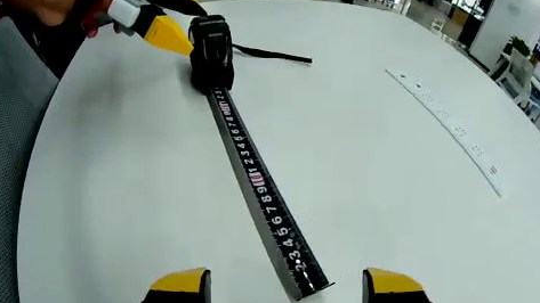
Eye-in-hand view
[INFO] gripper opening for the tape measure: 3 cm.
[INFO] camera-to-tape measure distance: 16 cm.
